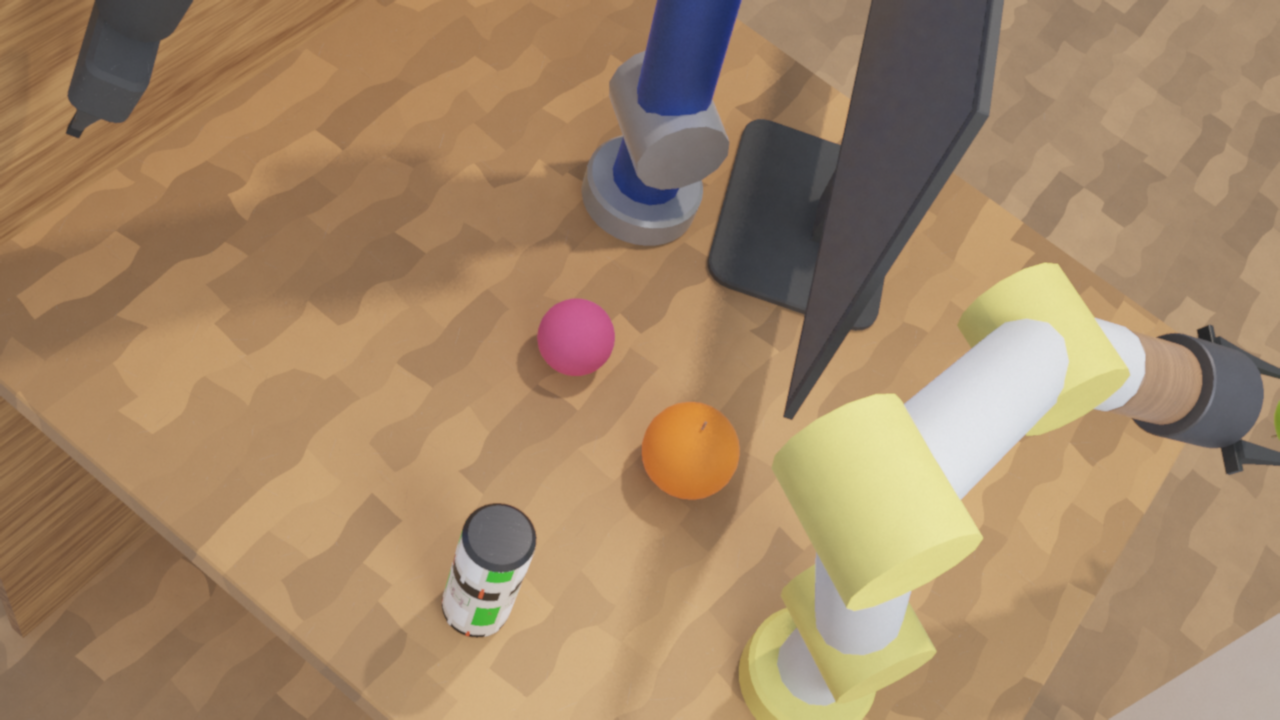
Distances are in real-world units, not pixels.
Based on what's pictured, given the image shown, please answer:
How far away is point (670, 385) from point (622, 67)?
0.284 m

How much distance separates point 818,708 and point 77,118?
691 millimetres

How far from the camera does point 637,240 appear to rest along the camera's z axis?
51.31 inches

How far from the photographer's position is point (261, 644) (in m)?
1.759

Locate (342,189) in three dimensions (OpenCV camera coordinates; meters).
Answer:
(-0.270, -0.155, 1.270)

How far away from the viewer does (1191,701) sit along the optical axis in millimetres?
1647

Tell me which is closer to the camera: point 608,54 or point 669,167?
point 669,167

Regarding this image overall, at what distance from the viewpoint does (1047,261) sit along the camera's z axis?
1423 mm

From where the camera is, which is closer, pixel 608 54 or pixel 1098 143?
pixel 608 54

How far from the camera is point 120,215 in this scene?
3.942ft

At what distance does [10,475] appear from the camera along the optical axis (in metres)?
1.418

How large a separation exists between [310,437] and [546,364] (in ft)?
0.699

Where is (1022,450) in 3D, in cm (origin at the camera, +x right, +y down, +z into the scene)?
(35.2, 8.3, 129.0)

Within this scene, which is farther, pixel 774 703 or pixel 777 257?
pixel 777 257

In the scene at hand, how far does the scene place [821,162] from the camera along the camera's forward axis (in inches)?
55.52

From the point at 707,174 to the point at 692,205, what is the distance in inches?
2.32

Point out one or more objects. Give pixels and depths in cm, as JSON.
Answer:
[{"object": "monitor", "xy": [875, 181], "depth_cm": 106.2}]

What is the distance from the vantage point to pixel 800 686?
3.467 ft
